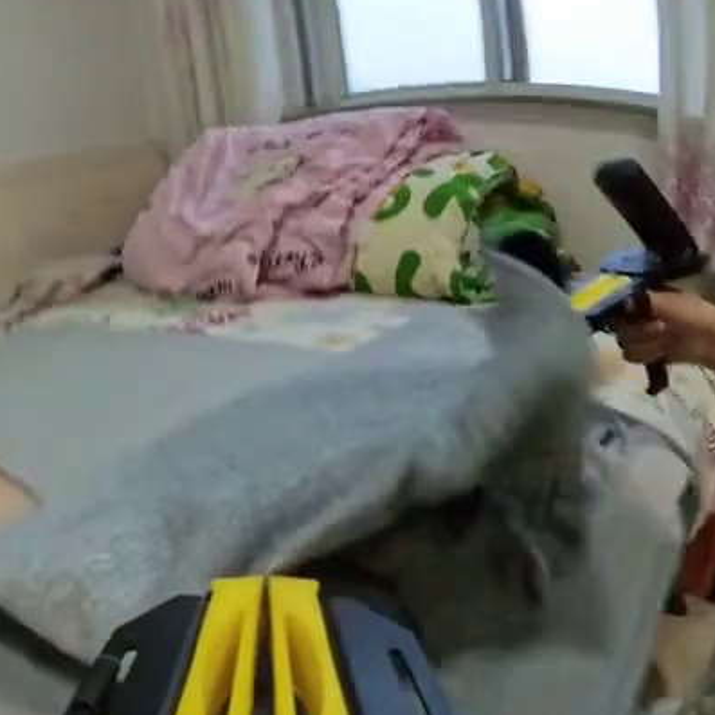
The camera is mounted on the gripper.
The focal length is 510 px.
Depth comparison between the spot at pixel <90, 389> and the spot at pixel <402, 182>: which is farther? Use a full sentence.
For the spot at pixel <90, 389> versus the spot at pixel <402, 182>, the deeper object is the spot at pixel <402, 182>.
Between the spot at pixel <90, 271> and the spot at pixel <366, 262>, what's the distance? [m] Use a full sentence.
A straight line from the spot at pixel <90, 271> to the spot at pixel <366, 262> would be 1.49 m long.
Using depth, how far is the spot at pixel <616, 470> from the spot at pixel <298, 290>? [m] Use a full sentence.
The distance of the spot at pixel <616, 470> from the spot at pixel <298, 290> is about 1.30 m.
